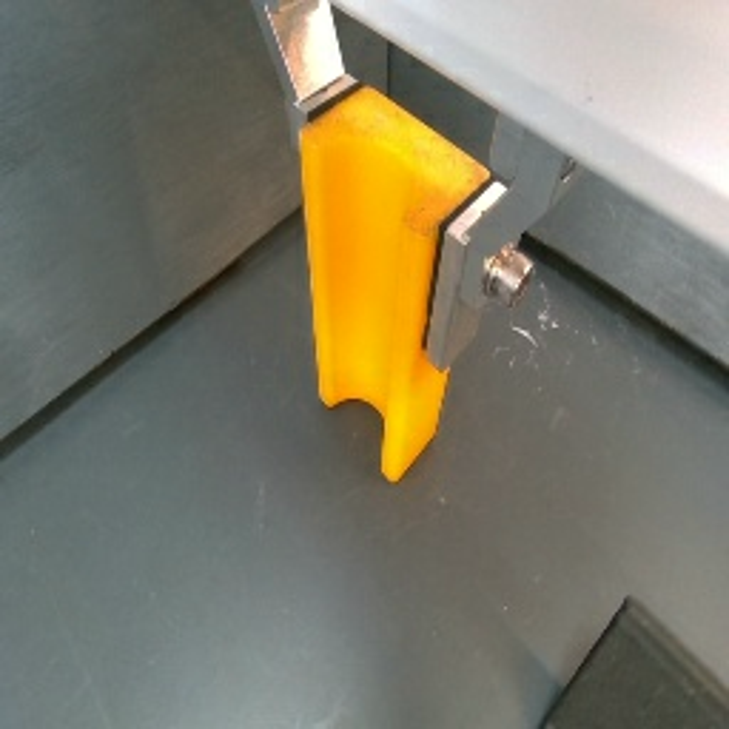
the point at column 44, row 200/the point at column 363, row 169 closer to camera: the point at column 363, row 169
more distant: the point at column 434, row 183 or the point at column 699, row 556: the point at column 699, row 556
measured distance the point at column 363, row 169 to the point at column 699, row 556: 0.170 m
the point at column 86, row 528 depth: 0.181 m
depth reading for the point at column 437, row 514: 0.182 m
